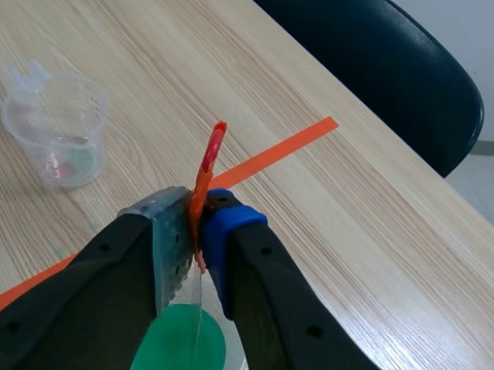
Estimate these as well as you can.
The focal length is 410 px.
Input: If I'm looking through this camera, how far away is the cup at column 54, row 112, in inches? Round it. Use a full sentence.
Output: The z-distance from the camera to the cup at column 54, row 112 is 18 inches.
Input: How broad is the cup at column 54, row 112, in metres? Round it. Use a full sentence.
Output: A grasp on the cup at column 54, row 112 requires a jaw opening of about 0.09 metres.
